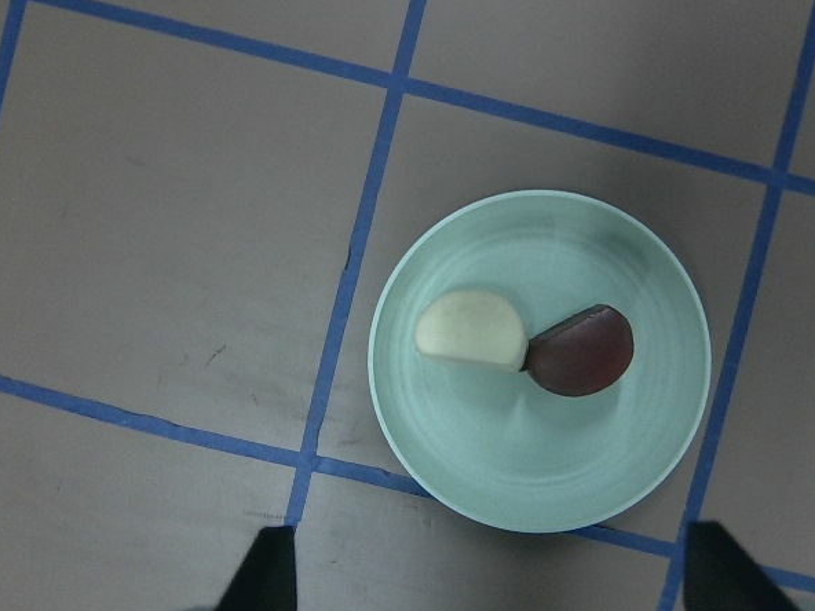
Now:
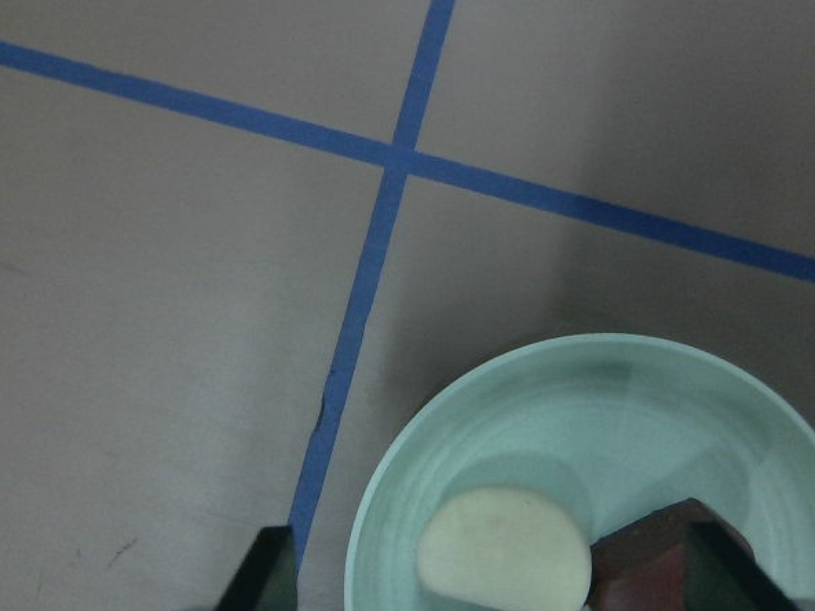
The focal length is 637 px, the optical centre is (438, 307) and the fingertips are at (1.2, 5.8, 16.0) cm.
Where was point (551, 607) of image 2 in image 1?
[499, 355]
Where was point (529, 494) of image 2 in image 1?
[486, 292]
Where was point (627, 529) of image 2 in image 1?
[554, 326]
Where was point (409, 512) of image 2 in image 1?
[409, 319]
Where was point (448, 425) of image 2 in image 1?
[435, 258]
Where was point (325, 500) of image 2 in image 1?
[353, 315]
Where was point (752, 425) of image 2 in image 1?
[636, 255]
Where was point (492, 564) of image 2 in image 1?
[461, 332]
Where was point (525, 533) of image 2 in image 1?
[483, 311]
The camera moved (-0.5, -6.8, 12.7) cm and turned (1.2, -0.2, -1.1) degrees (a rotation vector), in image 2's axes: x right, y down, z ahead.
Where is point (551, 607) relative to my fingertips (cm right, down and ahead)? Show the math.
Same point in image 1: (499, 355)
Lens distortion: small
Without the rotation = (499, 355) rotated by (-1.2, 0.2, 1.1) degrees = (500, 370)
Parallax in y = 370 - 607 = -237 px
Pixels from centre = 370 - 307 = 63 px
Depth = (focal length · move down - pixels from centre · move ahead) / parallax = (637 · (-6.8) - 63 · 12.7) / (-237) = (-4331.6 - 800.1) / (-237) = -5131.7 / (-237) = 21.7 cm
Right of the camera = (x - centre x) · depth / focal length = (551 - 438) · 21.7 / 637 = 3.8 cm
Down from the camera = (y - centre y) · depth / focal length = (607 - 307) · 21.7 / 637 = 10.2 cm
Offset = (right, down, depth) - fingertips = (3.8, 10.2, 21.7) - (1.2, 5.8, 16.0) = (2.6, 4.4, 5.7) cm
Between the fingers? no
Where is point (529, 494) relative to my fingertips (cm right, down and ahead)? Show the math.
Same point in image 1: (486, 292)
Lens distortion: small
Without the rotation = (486, 292) rotated by (-1.2, 0.2, 1.1) degrees = (488, 306)
Parallax in y = 306 - 494 = -188 px
Pixels from centre = 306 - 307 = -1 px
Depth = (focal length · move down - pixels from centre · move ahead) / parallax = (637 · (-6.8) - (-1) · 12.7) / (-188) = (-4331.6 - (-12.7)) / (-188) = -4318.9 / (-188) = 23.0 cm
Right of the camera = (x - centre x) · depth / focal length = (529 - 438) · 23.0 / 637 = 3.3 cm
Down from the camera = (y - centre y) · depth / focal length = (494 - 307) · 23.0 / 637 = 6.8 cm
Offset = (right, down, depth) - fingertips = (3.3, 6.8, 23.0) - (1.2, 5.8, 16.0) = (2.1, 1.0, 7.0) cm
Between the fingers? no
